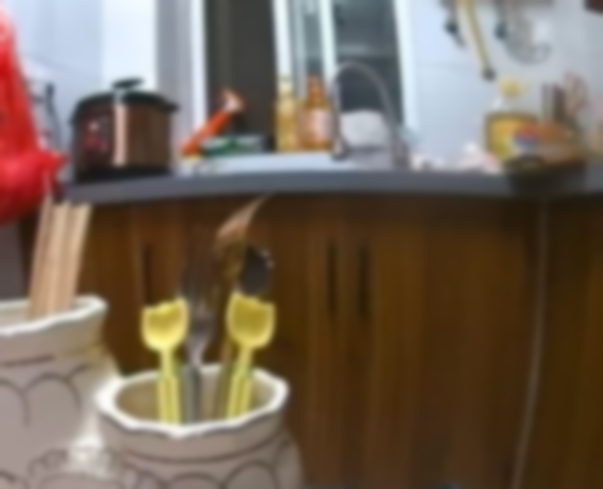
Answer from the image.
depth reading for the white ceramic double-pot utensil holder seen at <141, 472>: 17.2 cm
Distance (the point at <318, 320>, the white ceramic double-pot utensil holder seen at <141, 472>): 89.7 cm
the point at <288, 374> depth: 107.7 cm
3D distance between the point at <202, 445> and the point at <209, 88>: 177.8 cm
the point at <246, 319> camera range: 24.6 cm
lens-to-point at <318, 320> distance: 106.1 cm
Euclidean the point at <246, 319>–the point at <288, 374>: 86.5 cm
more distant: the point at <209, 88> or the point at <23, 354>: The point at <209, 88>
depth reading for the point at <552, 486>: 77.2 cm
